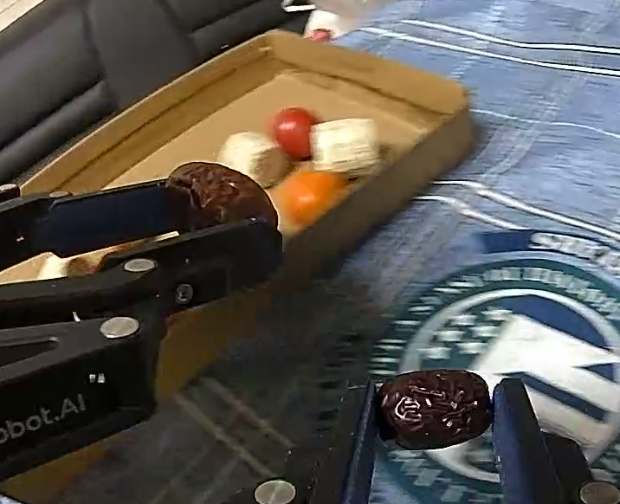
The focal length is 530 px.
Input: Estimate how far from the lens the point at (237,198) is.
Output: about 15.8 cm
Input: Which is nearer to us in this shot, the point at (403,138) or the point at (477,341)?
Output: the point at (477,341)
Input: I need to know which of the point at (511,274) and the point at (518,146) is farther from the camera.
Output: the point at (518,146)
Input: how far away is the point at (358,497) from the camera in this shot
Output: about 8.4 cm
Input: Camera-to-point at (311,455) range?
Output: about 9.0 cm
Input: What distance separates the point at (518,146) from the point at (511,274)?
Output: about 9.5 cm
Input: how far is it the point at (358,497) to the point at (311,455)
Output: about 1.1 cm
